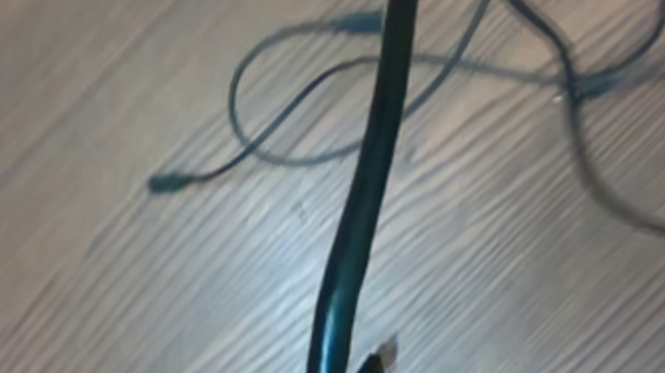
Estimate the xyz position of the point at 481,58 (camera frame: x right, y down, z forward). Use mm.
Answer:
(102, -87, 442)

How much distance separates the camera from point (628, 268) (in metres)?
0.41

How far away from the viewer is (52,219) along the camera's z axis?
1.556 feet

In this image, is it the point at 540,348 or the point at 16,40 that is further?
the point at 16,40

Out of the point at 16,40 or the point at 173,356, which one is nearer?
the point at 173,356

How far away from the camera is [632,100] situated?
424 mm

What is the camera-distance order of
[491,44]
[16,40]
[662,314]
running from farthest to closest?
[16,40]
[491,44]
[662,314]

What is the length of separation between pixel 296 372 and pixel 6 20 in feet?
1.14

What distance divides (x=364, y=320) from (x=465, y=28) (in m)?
0.21

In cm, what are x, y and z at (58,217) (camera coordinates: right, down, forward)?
(-20.3, 2.3, 47.4)

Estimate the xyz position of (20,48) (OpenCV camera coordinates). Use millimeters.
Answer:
(-240, -106, 493)

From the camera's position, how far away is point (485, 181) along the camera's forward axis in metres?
0.43

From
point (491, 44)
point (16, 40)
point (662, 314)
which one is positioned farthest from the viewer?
point (16, 40)

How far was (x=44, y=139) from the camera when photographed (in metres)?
0.48

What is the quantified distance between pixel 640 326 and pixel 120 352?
0.35 m

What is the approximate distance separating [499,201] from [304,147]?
0.14 m

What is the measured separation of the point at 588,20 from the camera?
434 millimetres

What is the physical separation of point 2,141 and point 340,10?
0.27 m

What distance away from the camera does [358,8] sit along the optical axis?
458mm

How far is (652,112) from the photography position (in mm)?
422

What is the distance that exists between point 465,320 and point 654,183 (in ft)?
0.49

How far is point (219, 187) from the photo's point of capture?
1.505 feet

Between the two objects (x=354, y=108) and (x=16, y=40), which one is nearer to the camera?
(x=354, y=108)
